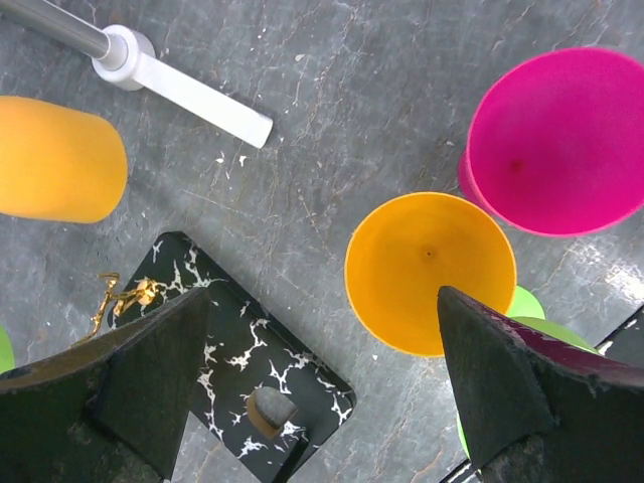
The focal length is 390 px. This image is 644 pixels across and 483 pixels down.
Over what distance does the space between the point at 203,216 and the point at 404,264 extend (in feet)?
0.76

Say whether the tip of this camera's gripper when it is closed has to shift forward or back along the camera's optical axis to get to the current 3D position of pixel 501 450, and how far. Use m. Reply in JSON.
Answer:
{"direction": "back", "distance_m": 0.055}

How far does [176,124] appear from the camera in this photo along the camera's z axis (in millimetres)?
408

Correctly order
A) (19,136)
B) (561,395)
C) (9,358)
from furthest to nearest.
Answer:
(9,358) > (19,136) > (561,395)

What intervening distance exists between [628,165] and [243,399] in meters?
0.37

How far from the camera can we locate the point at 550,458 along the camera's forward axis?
0.07 metres

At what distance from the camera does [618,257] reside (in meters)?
0.31

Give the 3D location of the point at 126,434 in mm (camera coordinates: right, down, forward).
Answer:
(-45, 43, 86)

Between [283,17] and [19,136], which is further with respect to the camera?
[283,17]

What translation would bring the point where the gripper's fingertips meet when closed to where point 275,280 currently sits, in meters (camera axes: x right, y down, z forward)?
(-0.051, 0.020, 0.245)

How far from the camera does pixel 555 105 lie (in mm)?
209

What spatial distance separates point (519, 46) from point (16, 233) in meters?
0.59

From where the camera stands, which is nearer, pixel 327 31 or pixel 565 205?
pixel 565 205

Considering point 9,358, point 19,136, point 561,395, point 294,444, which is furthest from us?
point 294,444

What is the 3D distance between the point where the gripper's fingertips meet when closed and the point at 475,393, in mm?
64

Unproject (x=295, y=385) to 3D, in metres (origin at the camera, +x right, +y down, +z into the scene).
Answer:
(-0.032, 0.140, 0.379)

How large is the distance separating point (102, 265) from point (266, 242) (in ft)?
0.69

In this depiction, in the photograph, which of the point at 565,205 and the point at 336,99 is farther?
the point at 336,99

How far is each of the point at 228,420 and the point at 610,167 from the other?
390mm

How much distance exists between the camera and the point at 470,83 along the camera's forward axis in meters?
0.33

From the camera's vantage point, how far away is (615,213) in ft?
0.57

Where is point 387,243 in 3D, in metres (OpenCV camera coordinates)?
(0.038, 0.001, 0.250)

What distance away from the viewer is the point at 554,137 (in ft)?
0.78

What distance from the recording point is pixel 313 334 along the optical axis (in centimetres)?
38.9

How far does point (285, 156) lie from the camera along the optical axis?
14.95 inches

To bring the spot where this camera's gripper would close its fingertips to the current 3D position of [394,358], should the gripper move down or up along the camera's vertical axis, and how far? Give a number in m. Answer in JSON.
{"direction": "down", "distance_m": 0.092}

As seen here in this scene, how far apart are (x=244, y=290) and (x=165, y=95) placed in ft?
0.69
